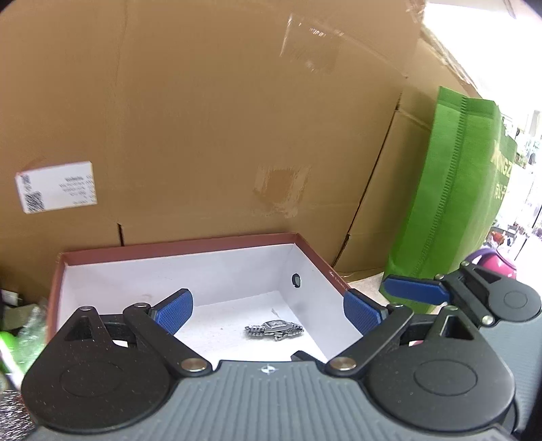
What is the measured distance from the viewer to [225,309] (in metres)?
0.321

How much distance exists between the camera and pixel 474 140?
23.4 centimetres

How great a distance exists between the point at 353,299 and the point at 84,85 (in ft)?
0.744

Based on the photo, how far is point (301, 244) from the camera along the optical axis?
313mm

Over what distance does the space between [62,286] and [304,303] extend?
28.3cm

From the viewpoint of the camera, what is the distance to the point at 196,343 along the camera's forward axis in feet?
0.867

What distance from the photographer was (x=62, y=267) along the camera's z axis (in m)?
0.180

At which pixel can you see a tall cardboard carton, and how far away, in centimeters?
[221, 118], 19.8 centimeters

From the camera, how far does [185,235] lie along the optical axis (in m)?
0.253

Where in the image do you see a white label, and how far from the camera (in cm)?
(55, 187), 15.5 cm

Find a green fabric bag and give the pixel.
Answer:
(453,189)

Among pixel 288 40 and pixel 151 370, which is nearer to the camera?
pixel 151 370

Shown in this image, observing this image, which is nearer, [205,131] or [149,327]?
[149,327]

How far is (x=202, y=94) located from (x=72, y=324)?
0.182 m

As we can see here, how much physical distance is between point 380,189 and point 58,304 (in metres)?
0.437

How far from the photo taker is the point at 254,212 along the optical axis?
11.05 inches

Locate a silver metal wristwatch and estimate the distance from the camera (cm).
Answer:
(274, 331), 29.1 cm

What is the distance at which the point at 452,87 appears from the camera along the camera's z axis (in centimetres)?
31.6

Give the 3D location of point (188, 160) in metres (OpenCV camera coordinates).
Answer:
(-0.069, -0.060, 0.207)

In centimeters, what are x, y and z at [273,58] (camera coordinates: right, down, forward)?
(0.6, -14.8, 18.3)

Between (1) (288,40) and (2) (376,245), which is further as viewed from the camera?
(2) (376,245)
